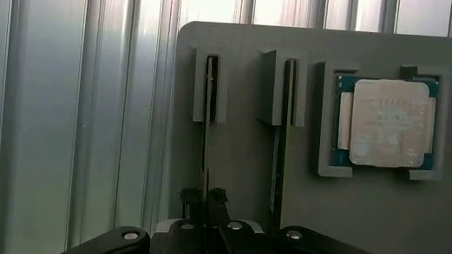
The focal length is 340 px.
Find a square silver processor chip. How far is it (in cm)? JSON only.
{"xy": [386, 122], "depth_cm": 16.6}
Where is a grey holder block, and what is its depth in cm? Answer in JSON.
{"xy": [241, 178], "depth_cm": 17.6}
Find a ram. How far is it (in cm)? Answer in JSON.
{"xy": [206, 133], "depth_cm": 15.6}
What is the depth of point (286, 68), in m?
0.154
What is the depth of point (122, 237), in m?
0.097
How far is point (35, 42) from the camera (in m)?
0.180
